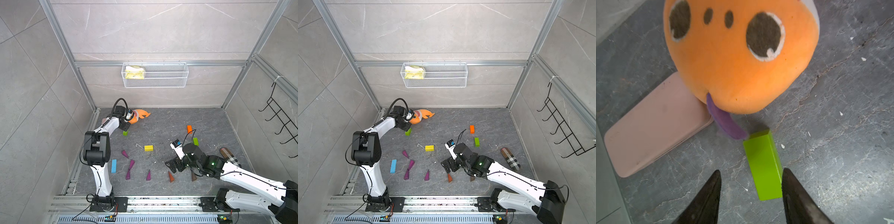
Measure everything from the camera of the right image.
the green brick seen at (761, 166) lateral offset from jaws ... Right by 1.0 centimetres
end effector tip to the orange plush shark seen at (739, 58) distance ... 8.1 centimetres
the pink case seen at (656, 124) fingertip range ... 13.4 centimetres
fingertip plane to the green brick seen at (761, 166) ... 2.4 centimetres
